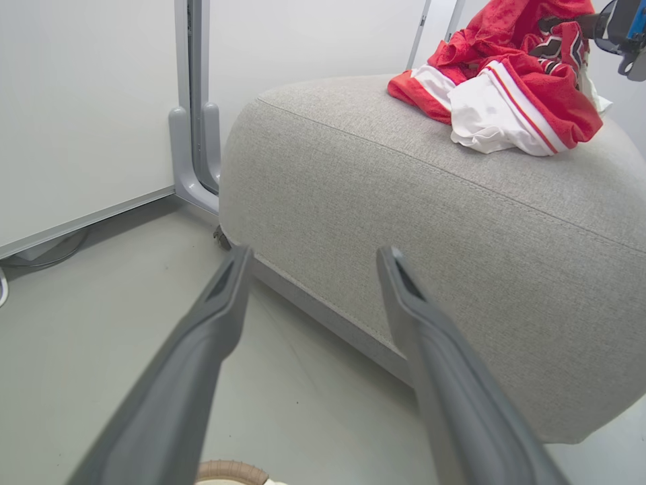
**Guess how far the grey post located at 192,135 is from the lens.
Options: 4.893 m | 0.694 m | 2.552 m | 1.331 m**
0.694 m

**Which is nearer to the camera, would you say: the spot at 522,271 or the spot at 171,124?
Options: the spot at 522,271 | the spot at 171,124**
the spot at 522,271

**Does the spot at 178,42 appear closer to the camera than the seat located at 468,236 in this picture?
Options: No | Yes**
No

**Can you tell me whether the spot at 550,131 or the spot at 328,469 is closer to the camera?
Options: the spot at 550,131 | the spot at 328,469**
the spot at 550,131

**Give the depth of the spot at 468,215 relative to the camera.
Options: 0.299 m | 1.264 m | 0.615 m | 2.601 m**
0.299 m

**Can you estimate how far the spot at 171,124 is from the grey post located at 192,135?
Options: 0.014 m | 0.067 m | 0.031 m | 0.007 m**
0.067 m

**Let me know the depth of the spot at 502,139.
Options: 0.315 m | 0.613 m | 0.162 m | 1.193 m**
0.315 m

